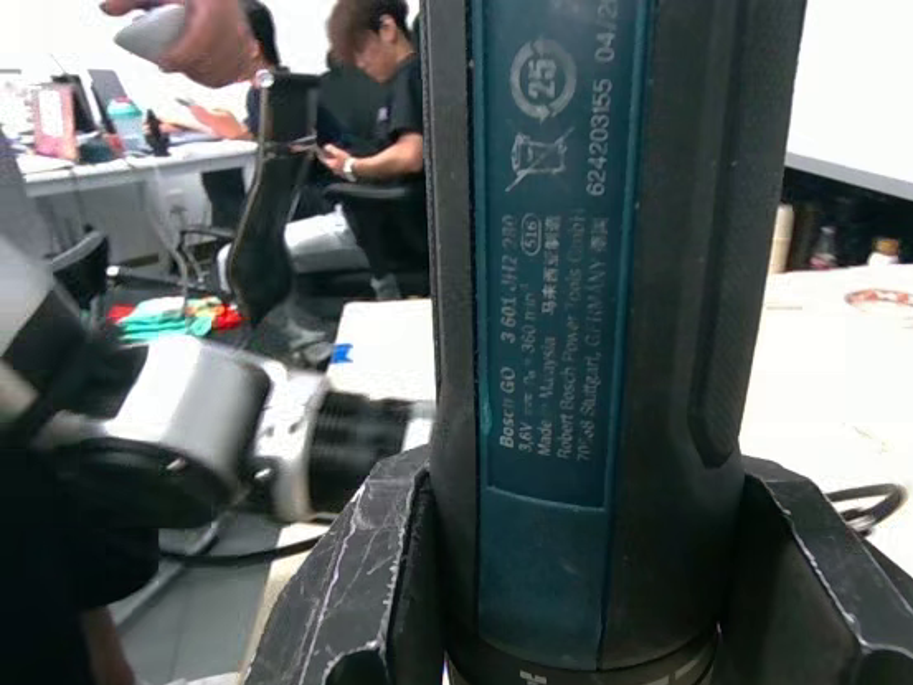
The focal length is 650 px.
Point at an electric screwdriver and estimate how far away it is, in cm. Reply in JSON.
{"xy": [621, 131], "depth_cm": 5.6}
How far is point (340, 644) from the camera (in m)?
0.057
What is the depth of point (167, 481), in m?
0.242
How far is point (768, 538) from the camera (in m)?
0.072
